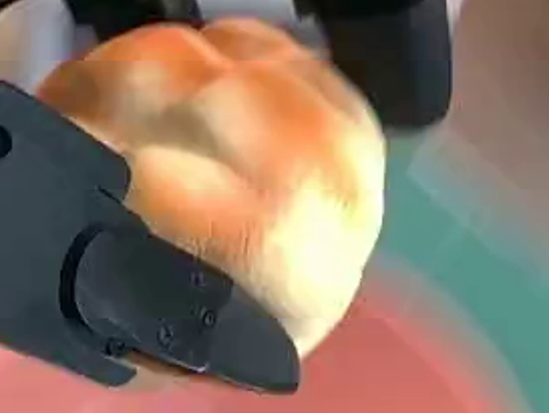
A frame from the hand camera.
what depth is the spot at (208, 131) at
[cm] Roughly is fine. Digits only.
13
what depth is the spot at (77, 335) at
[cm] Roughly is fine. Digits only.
10
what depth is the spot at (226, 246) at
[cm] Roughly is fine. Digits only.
12
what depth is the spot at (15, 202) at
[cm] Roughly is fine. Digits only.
9
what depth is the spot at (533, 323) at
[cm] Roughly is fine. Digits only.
46
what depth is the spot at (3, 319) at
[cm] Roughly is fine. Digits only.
9
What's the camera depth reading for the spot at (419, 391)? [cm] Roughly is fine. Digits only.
27
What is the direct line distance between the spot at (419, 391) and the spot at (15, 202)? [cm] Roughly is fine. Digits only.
20
